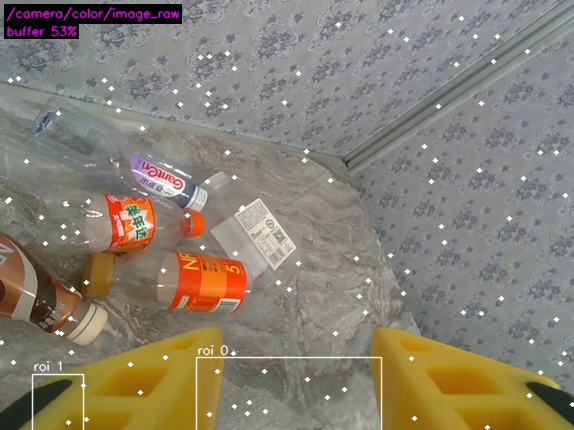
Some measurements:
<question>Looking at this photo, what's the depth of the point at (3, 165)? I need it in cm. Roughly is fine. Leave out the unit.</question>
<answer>32</answer>
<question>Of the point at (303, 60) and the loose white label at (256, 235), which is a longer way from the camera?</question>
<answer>point at (303, 60)</answer>
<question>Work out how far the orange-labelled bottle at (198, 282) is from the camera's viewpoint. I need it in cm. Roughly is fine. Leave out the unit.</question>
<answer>34</answer>
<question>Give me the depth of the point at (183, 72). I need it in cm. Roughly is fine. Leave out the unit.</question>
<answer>45</answer>
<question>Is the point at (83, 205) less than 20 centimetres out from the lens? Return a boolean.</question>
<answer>false</answer>
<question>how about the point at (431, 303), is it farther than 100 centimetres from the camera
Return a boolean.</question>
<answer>false</answer>
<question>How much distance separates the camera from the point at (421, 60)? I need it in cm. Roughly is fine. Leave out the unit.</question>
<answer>61</answer>
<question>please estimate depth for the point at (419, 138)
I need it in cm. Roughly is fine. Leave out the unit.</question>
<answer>78</answer>
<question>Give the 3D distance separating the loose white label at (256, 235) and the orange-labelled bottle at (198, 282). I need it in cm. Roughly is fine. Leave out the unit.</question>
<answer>11</answer>
